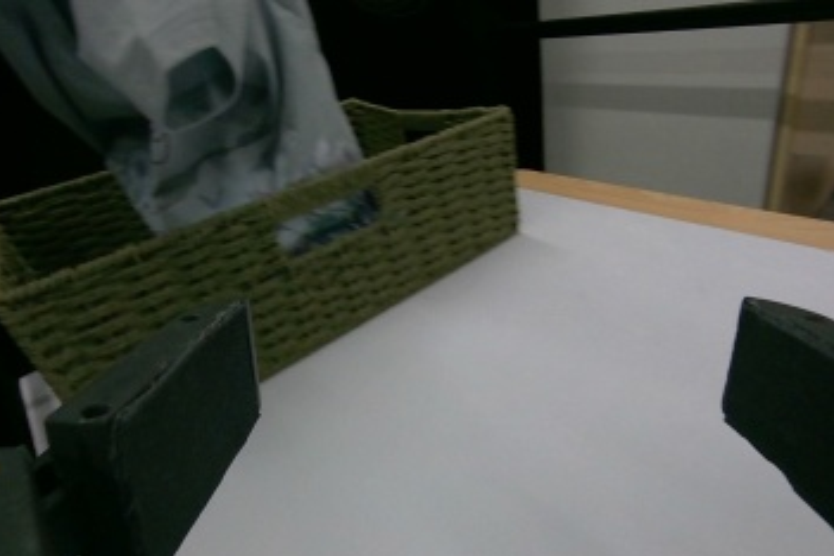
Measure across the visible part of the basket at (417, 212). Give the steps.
Physical span ≈ 37.3 cm
Edges: (5, 326), (514, 180)
Span in the image = sqrt((514 - 5)^2 + (326 - 180)^2) = 530 px
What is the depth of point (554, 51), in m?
1.654
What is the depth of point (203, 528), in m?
0.263
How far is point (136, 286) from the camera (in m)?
0.295
